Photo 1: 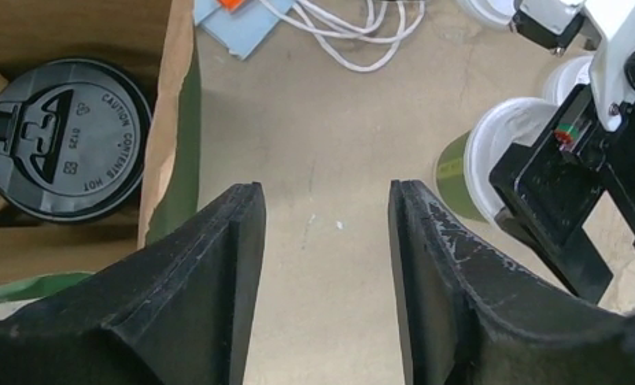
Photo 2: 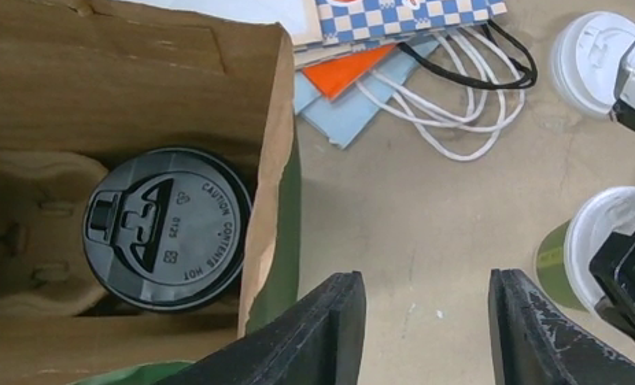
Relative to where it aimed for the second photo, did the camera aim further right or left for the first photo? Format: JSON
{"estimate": "right"}

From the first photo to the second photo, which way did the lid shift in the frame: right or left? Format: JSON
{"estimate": "right"}

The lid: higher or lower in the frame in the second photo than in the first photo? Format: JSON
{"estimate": "lower"}

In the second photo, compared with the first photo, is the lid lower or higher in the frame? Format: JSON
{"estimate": "lower"}

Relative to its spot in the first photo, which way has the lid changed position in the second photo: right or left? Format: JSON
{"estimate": "right"}

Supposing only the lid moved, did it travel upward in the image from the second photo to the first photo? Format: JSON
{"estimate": "yes"}

